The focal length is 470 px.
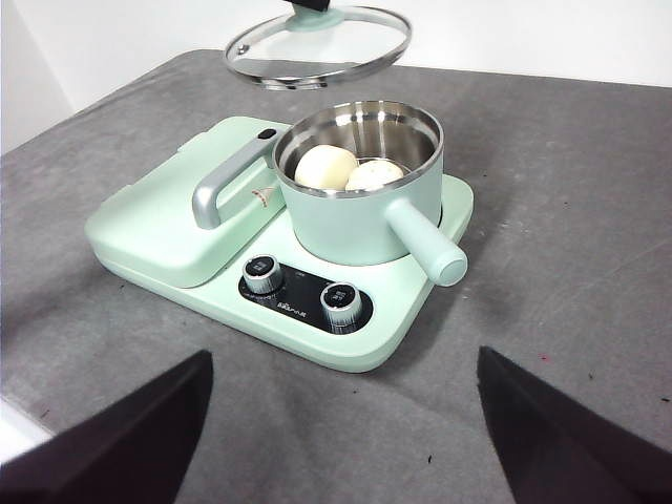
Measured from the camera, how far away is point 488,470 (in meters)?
0.343

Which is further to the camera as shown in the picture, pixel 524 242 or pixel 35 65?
pixel 35 65

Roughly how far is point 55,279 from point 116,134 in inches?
14.13

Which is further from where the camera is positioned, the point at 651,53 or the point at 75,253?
the point at 651,53

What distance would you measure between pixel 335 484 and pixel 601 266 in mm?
322

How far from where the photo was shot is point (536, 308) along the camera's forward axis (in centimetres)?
44.1

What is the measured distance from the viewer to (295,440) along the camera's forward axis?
0.381 metres

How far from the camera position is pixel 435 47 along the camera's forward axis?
0.825 metres

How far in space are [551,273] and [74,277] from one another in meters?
0.535

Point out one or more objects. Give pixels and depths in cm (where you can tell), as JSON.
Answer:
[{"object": "small steamer", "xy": [358, 225], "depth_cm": 40.0}, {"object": "glass lid", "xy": [315, 47]}]

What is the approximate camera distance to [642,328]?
0.409m

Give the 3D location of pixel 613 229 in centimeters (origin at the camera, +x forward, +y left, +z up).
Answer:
(49.8, -28.2, 2.2)

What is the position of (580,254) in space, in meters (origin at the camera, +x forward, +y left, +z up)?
(0.479, -0.237, -0.004)

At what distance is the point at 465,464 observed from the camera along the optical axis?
0.348 meters

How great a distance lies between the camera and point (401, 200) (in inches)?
15.37

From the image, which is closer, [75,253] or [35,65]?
[75,253]

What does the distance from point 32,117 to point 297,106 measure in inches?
44.52

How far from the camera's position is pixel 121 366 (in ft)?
1.510
